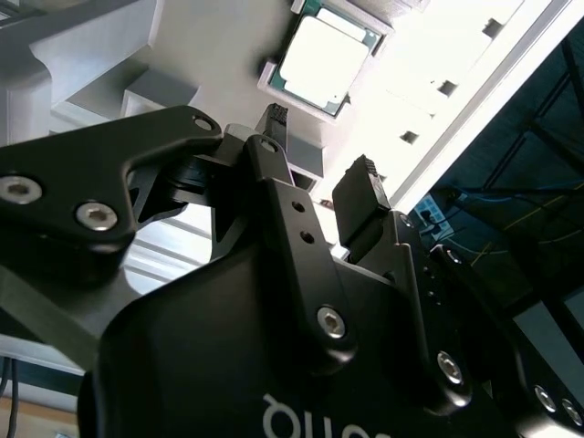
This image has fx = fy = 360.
Prompt: Which is at a greater distance from the camera, pixel (28, 307) or pixel (470, 206)?
Response: pixel (470, 206)

Prompt: Q: distance between pixel (377, 364) and pixel (470, 206) (inches)?
Response: approximately 53 inches

Prompt: Which sits further from the lens, pixel (527, 150) or pixel (377, 364)?
Response: pixel (527, 150)

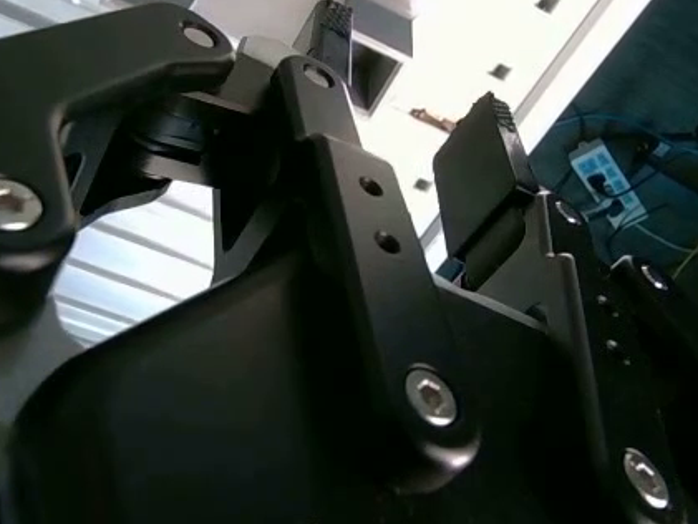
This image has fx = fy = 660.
Prompt: Which is at a greater distance from the camera, pixel (155, 221) or pixel (216, 335)?
Response: pixel (155, 221)

Prompt: Q: distance between pixel (216, 335) and pixel (193, 143) (inches)?
Response: approximately 2 inches

Prompt: Which sits further from the lens, pixel (385, 75) or pixel (193, 143)?
Response: pixel (385, 75)

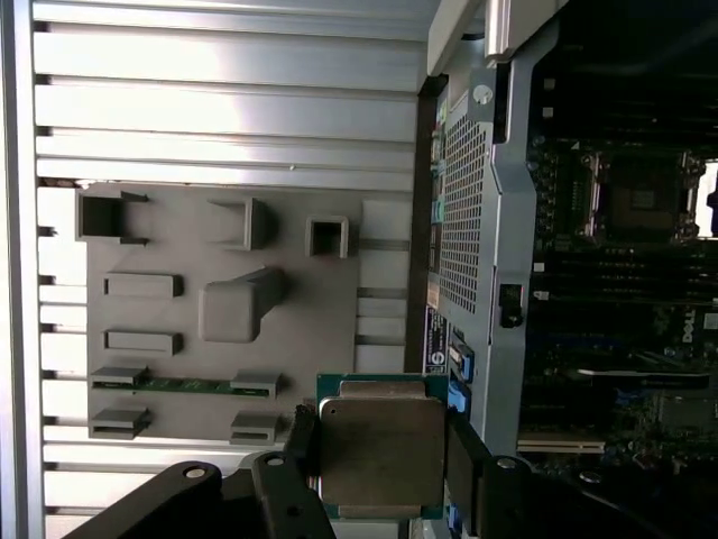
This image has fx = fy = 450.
Prompt: Which is at a greater distance from the camera, pixel (224, 115) or pixel (494, 185)?
Response: pixel (224, 115)

Prompt: Q: distance between pixel (178, 208) and pixel (48, 188) (inches)?
Response: approximately 4 inches

Prompt: Which sits further from the lens, pixel (449, 87) or pixel (292, 336)?
Response: pixel (292, 336)

